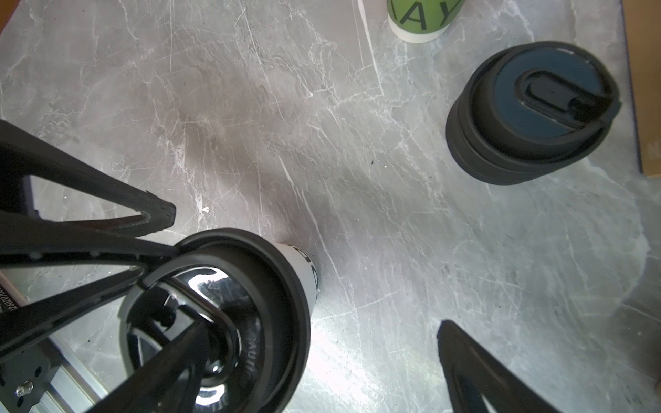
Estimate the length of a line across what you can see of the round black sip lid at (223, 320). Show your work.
Physical size ~ 8.1 cm
Opposite edges: (122, 320), (308, 320)
Size in the image = 308 - 122 = 186 px
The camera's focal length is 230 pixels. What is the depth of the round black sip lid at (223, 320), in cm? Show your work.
Depth = focal length * physical size / size in the image = 230 * 8.1 / 186 = 10.0 cm
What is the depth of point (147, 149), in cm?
25.8
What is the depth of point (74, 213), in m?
0.264
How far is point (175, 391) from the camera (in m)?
0.077
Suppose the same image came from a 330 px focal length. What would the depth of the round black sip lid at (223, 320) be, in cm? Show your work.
Depth = focal length * physical size / size in the image = 330 * 8.1 / 186 = 14.4 cm
